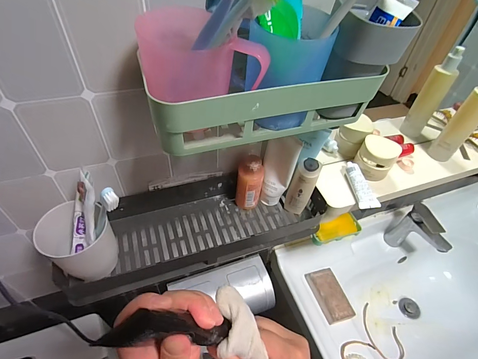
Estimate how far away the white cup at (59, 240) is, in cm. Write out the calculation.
Edges: (40, 219), (115, 265)
True span ~ 11.7 cm
Apparent span = sqrt((115 - 40)**2 + (265 - 219)**2) = 88 px
Focal length ~ 280 px
Distance from the camera = focal length * true span / apparent span = 280 * 11.7 / 88 = 37.2 cm
